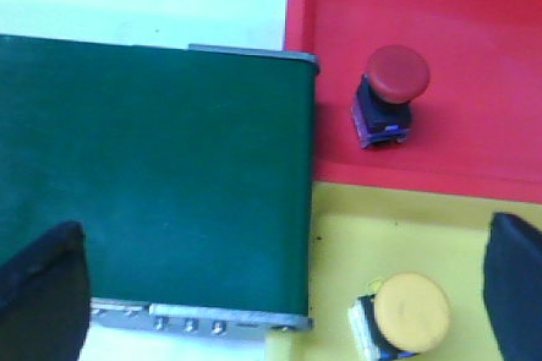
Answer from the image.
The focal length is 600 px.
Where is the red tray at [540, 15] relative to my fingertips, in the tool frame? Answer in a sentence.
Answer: In the gripper's own frame, the offset from the fingertips to the red tray at [540, 15] is 196 millimeters to the right, 35 millimeters down and 377 millimeters forward.
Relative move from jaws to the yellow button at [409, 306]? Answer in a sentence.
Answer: Go 57 millimeters to the right, 128 millimeters down and 144 millimeters forward.
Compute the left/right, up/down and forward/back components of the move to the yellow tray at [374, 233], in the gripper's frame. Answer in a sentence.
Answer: The fingertips will meet the yellow tray at [374, 233] after a gripper-frame move of 53 millimeters to the right, 145 millimeters down and 235 millimeters forward.
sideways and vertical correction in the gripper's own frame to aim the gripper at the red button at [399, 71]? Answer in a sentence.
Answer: The in-plane displacement from the gripper axis to the red button at [399, 71] amounts to 63 millimeters to the right and 38 millimeters down.
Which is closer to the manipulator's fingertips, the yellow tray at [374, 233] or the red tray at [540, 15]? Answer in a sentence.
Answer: Closer one's the yellow tray.
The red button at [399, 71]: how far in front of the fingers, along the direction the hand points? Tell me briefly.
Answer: Something like 240 millimeters.
